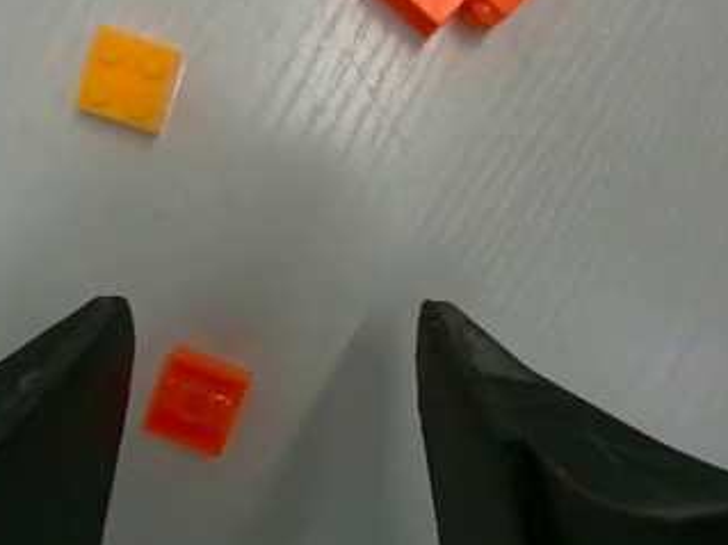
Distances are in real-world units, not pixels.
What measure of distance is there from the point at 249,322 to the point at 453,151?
5.1 centimetres

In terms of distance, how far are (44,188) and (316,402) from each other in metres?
0.065

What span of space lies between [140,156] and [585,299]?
0.296 feet

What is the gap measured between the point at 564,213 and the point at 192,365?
0.253ft

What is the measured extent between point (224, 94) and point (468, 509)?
0.303 ft

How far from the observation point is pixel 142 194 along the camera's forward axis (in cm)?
16.5

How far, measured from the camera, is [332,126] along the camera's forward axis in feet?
0.552

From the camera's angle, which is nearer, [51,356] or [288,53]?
[51,356]

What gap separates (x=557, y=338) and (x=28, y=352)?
0.103m

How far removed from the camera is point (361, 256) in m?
0.171

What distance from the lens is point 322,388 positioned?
17.2cm

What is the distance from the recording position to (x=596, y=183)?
0.578 feet

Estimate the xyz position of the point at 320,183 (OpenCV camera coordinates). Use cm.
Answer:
(-0.8, -1.7, 16.9)

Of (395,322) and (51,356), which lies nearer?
(51,356)

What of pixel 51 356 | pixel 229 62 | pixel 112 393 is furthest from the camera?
pixel 229 62

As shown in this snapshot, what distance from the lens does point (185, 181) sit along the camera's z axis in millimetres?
165

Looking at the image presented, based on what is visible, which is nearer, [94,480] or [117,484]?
[94,480]

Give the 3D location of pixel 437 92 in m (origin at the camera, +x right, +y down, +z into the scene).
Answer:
(0.014, -0.035, 0.170)

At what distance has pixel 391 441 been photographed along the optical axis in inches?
6.90

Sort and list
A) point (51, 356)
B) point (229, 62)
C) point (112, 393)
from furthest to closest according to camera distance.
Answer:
point (229, 62)
point (112, 393)
point (51, 356)

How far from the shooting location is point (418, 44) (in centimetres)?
16.9

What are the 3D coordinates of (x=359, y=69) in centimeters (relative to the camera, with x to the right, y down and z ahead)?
(-0.1, -3.9, 16.8)

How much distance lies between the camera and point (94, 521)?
12.9 centimetres
